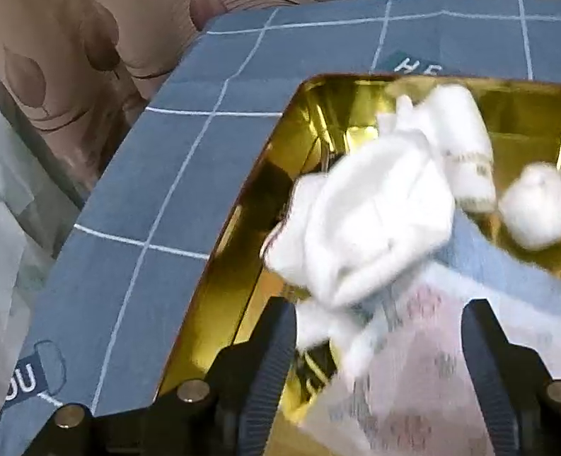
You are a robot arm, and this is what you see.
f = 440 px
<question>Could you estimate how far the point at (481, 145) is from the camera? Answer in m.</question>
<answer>0.204 m</answer>
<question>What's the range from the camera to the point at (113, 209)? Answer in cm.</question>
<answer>32.1 cm</answer>
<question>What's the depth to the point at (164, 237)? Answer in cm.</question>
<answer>29.4 cm</answer>
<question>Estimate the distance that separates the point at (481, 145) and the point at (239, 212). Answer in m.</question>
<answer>0.131 m</answer>
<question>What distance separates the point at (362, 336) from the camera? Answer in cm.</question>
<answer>16.3 cm</answer>
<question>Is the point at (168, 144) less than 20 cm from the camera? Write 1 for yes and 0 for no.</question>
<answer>0</answer>
